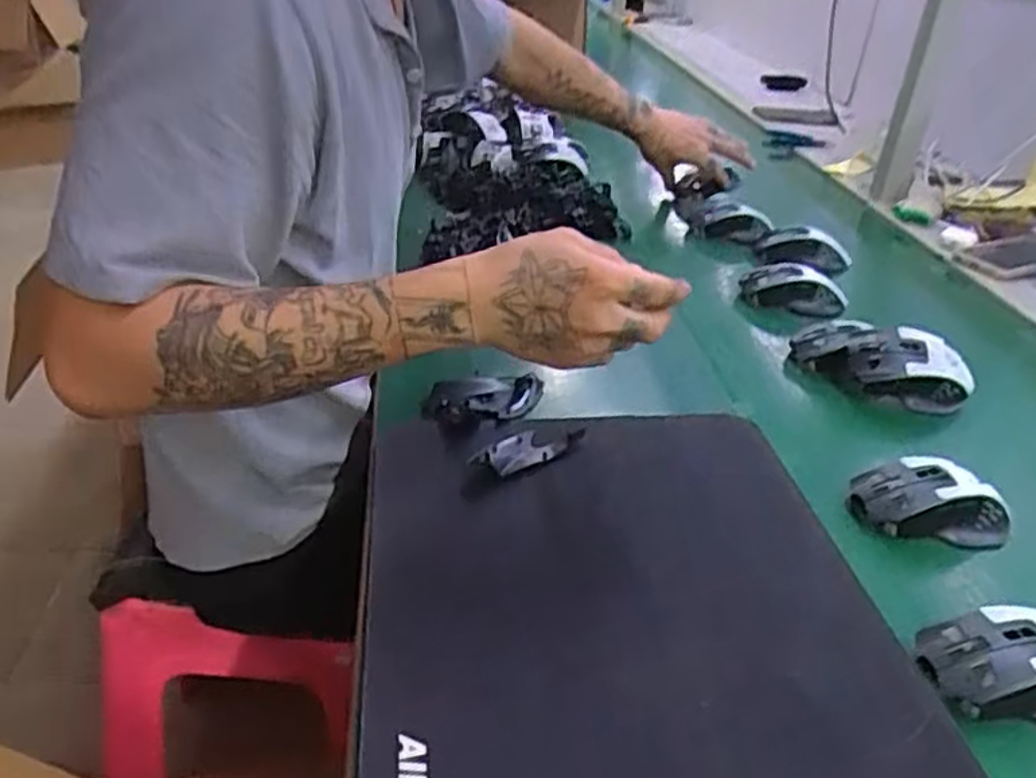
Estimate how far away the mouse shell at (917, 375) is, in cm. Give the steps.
Endpoints: (852, 350), (974, 390)
Real size: about 11.8 cm
Apparent size = sqrt((974 - 852)^2 + (390 - 350)^2) = 128 px
Focal length: about 860 px
Distance = focal length * real size / apparent size = 860 * 11.8 / 128 = 79.3 cm
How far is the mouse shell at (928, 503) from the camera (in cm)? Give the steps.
Endpoints: (848, 487), (1011, 515)
Real size: about 11.8 cm
Apparent size = sqrt((1011 - 848)^2 + (515 - 487)^2) = 165 px
Distance = focal length * real size / apparent size = 860 * 11.8 / 165 = 61.5 cm
